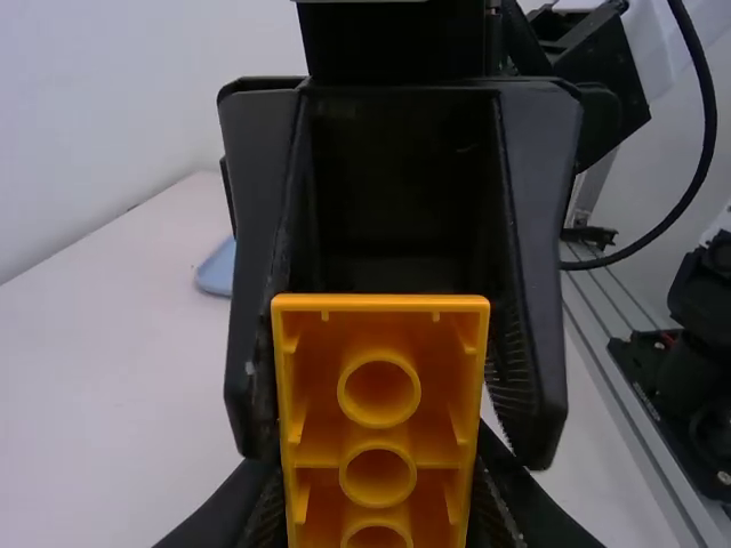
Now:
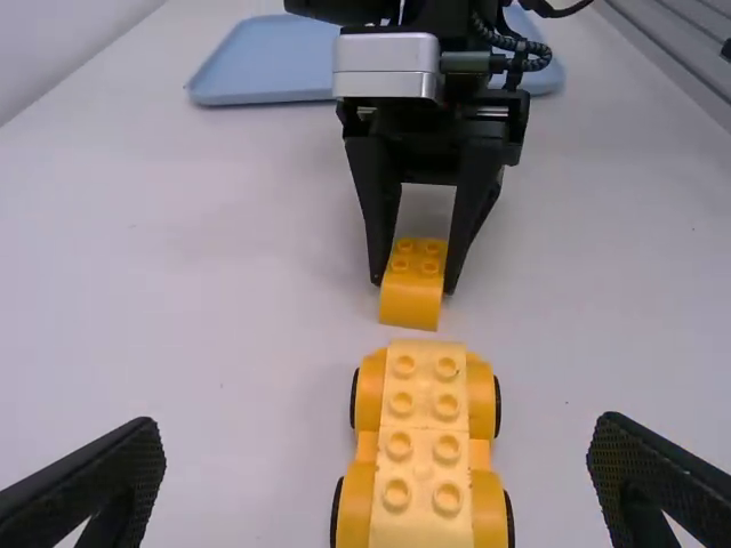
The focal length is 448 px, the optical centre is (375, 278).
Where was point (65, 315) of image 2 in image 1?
[36, 493]
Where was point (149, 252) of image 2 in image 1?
[126, 438]
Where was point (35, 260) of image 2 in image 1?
[22, 426]
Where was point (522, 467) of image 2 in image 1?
out of view
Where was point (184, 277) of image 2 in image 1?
[151, 471]
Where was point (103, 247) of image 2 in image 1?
[87, 423]
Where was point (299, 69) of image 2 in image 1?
hidden
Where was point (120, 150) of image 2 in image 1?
[123, 321]
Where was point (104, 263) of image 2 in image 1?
[84, 441]
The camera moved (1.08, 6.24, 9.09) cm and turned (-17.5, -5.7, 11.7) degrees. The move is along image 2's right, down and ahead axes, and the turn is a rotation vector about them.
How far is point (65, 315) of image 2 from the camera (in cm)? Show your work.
In image 1: (36, 493)
Lens distortion: small
With the camera's turn undone = (36, 493) rotated by (17.5, 5.7, -11.7) degrees = (160, 384)
Shift in x = 160 - 65 = 95 px
Pixels from centre = 160 - 375 = -215 px
Depth = (focal length · move right - pixels from centre · move ahead) / shift = (448 · 1.08 - (-215) · 9.09) / 95 = (483.84 - (-1954.35)) / 95 = 2438.19 / 95 = 25.7 cm
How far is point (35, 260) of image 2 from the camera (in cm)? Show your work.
In image 1: (22, 426)
Lens distortion: small
With the camera's turn undone = (22, 426) rotated by (17.5, 5.7, -11.7) degrees = (128, 335)
Shift in x = 128 - 35 = 93 px
Pixels from centre = 128 - 375 = -247 px
Depth = (focal length · move right - pixels from centre · move ahead) / shift = (448 · 1.08 - (-247) · 9.09) / 93 = (483.84 - (-2245.23)) / 93 = 2729.07 / 93 = 29.3 cm
